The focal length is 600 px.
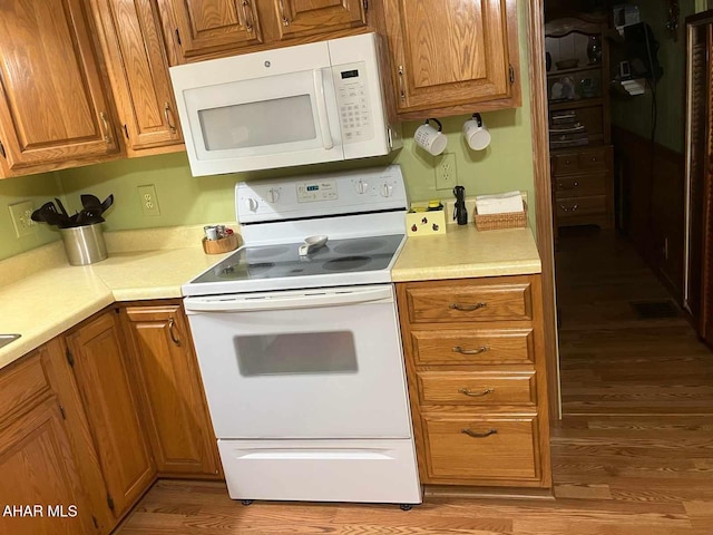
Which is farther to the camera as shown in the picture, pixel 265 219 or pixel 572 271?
pixel 572 271

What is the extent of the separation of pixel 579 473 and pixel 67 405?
182cm

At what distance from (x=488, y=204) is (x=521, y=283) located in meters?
0.50

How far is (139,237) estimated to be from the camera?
2.74 m

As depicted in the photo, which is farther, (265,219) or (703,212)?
(703,212)

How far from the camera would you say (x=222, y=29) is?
6.83ft

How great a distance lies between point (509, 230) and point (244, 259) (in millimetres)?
1020

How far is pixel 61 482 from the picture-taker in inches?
73.5

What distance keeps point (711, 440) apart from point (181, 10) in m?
2.55

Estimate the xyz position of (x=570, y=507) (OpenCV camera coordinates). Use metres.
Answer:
(0.74, 0.83, 2.05)

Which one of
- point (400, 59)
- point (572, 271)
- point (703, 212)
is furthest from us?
point (572, 271)

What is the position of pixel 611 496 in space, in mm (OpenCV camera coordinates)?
(890, 800, 2084)

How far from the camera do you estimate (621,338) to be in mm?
3279

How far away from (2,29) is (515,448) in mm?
2245

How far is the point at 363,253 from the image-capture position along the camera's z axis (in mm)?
2141

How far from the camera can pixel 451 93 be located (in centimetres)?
205

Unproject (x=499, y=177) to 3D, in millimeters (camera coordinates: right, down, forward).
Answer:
(565, -354, 2352)

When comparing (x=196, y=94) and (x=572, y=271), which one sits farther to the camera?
(x=572, y=271)

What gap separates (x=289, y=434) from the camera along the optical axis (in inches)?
84.0

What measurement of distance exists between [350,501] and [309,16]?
5.62 ft

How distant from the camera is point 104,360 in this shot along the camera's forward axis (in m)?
2.09

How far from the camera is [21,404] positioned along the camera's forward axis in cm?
172

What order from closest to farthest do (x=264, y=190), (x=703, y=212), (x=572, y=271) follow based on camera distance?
(x=264, y=190), (x=703, y=212), (x=572, y=271)
